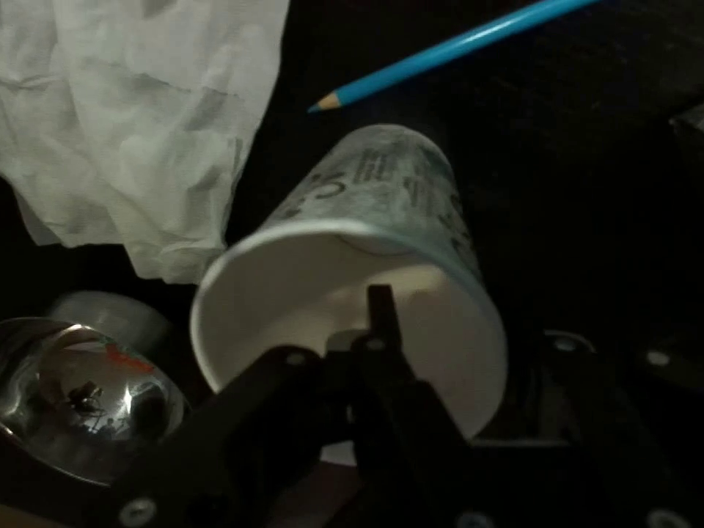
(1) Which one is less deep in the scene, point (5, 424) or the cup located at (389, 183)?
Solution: The cup located at (389, 183)
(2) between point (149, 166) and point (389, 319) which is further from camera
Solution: Point (149, 166)
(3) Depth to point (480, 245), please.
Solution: About 0.252 m
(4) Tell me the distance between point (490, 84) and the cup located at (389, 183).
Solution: About 0.085 m
